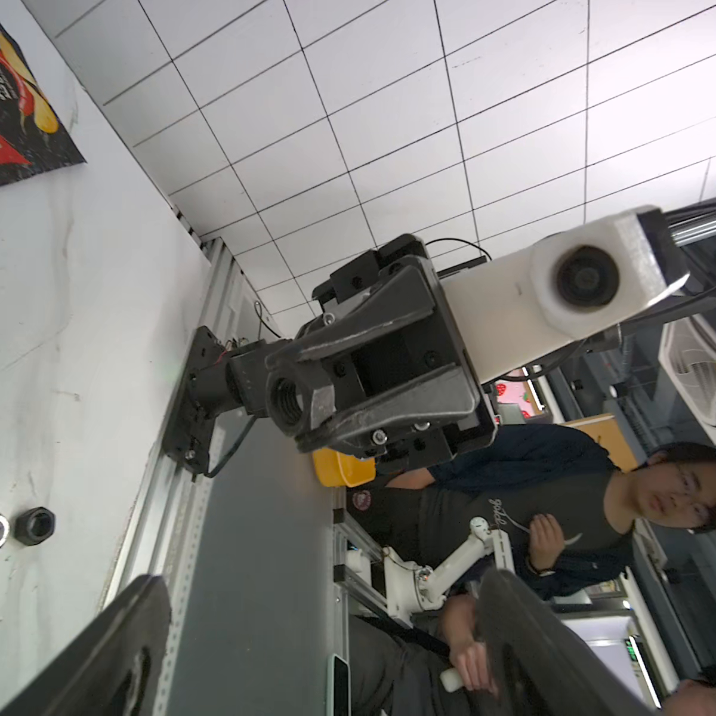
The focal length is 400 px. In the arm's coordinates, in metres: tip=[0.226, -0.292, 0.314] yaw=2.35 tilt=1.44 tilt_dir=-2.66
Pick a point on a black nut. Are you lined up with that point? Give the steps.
Black nut: pixel (37, 520)
Where the gripper would land if it went straight down: left of the picture
Offset right in the picture ≈ 0.096 m
Offset up in the picture ≈ 0.107 m
Picture right, in the arm's axes = (cos(yaw), sin(yaw)) = (cos(2.35), sin(2.35)) = (-0.703, 0.711)
Picture up, in the arm's axes = (-sin(yaw), cos(yaw)) = (-0.711, -0.703)
Move = offset right × picture right + offset up × picture up = 0.096 × (-0.703, 0.711) + 0.107 × (-0.711, -0.703) = (-0.144, -0.007) m
Goal = tip + move = (0.226, -0.292) + (-0.144, -0.007) = (0.082, -0.299) m
Distance to move = √((-0.144)² + (-0.007)²) = 0.144 m
Lined up (within 0.02 m)? 0.144 ≥ 0.02, so no
